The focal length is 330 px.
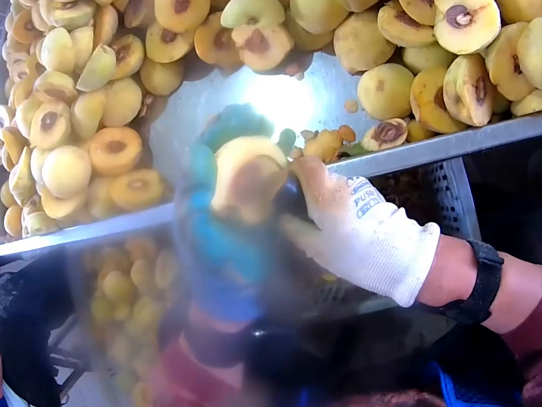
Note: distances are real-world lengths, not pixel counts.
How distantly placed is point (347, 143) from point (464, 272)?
0.597 feet

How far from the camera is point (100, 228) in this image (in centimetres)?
37.1

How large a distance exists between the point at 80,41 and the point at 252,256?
12.83 inches

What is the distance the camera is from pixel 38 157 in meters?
0.34

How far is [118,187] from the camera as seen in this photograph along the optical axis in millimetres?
354

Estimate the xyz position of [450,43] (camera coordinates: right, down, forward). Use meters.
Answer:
(0.152, -0.132, 0.218)

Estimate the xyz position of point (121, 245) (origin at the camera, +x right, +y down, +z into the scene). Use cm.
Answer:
(-29.9, 8.6, 59.8)

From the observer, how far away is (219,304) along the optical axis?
23.4 cm

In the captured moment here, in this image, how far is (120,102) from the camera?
0.36 meters

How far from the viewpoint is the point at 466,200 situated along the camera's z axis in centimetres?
39.5

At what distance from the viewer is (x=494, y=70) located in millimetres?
207

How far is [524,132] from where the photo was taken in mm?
226

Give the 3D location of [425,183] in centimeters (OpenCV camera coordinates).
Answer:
(32.0, -3.9, 61.7)

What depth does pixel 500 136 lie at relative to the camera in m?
0.23
